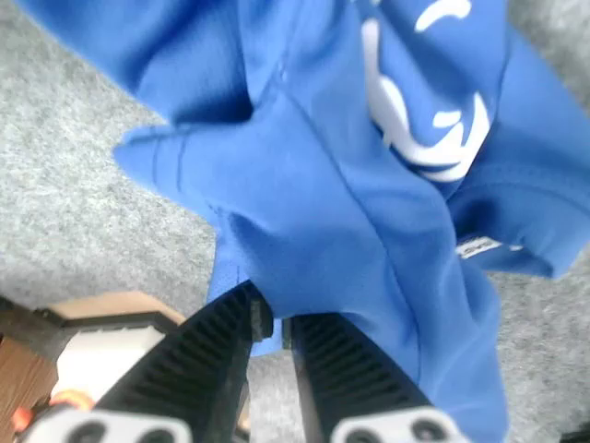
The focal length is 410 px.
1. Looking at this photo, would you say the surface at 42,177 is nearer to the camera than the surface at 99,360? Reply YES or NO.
YES.
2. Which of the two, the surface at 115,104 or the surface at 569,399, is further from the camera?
surface at 569,399
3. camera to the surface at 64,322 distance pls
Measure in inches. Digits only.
9
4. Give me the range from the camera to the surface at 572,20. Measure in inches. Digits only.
5
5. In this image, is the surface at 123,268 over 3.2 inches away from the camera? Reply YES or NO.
YES.
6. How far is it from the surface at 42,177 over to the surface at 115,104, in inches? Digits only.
2
